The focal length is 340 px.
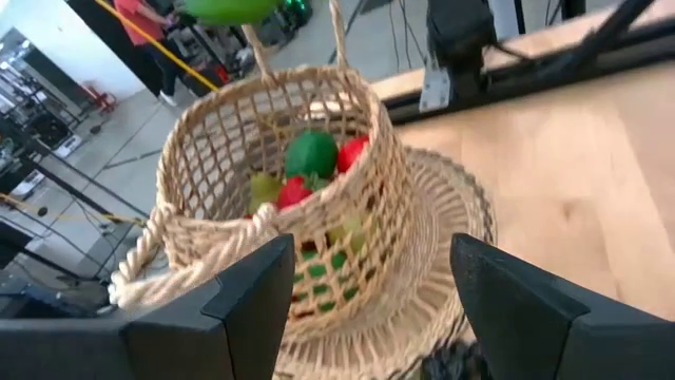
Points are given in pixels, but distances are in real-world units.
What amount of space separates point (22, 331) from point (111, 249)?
3.061 metres

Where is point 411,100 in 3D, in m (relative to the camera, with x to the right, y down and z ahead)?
(0.129, -0.167, 0.614)

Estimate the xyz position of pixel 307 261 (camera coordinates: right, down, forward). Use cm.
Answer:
(-2.7, 5.7, 28.7)

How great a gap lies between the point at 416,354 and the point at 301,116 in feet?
1.059

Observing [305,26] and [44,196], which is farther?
[305,26]

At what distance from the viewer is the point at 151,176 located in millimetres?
3388

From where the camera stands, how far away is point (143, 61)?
4618 millimetres

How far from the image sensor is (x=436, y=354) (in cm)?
30.5

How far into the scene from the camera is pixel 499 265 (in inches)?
3.16

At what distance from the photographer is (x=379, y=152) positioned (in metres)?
0.299

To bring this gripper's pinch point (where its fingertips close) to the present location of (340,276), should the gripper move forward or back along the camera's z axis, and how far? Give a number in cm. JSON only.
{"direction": "forward", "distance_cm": 18.9}

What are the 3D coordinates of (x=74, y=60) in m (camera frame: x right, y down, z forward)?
(-3.693, -1.845, 4.693)

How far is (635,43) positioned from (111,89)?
6060 millimetres

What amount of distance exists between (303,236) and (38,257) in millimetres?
3092

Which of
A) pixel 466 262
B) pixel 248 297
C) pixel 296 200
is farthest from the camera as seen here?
pixel 296 200

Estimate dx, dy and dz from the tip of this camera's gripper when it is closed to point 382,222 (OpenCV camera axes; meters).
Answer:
(0.028, 0.007, 0.200)

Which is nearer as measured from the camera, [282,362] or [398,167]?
[398,167]

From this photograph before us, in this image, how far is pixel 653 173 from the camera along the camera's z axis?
1.132 ft

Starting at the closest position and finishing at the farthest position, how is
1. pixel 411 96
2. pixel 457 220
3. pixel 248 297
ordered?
pixel 248 297
pixel 457 220
pixel 411 96

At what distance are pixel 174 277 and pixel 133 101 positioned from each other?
625.9cm

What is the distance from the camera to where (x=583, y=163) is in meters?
0.391

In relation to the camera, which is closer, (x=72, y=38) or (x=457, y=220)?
(x=457, y=220)

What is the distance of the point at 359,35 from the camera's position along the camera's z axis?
3.254 m

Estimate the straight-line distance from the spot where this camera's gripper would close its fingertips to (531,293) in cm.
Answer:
5.1

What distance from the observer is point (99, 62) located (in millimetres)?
4778

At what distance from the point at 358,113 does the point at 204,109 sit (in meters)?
0.191

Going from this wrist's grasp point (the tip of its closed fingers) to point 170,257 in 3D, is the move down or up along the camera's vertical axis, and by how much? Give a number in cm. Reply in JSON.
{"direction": "down", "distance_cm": 4.3}
